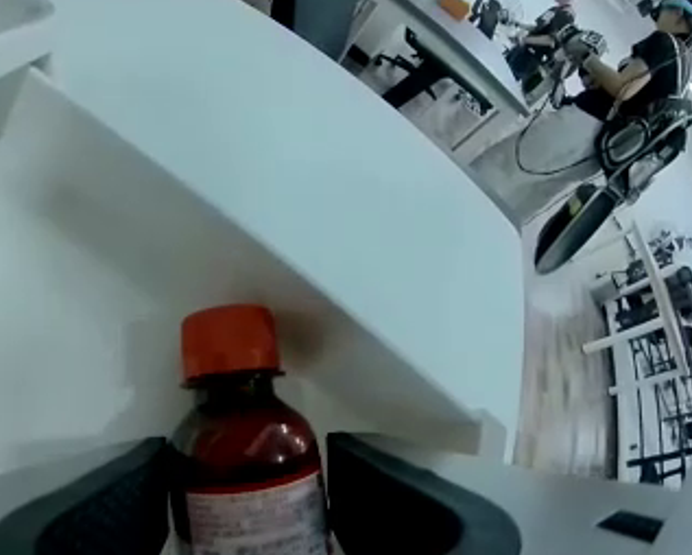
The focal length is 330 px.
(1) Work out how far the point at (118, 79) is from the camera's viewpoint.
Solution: I'd estimate 15.6 cm.
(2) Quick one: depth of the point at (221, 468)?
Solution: Close to 8.2 cm.
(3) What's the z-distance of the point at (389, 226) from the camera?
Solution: Roughly 24.5 cm.
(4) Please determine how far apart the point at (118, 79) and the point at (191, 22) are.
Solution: Roughly 11.3 cm in a straight line.
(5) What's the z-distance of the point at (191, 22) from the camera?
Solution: Depth: 21.9 cm.
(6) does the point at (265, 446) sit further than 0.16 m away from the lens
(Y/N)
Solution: N
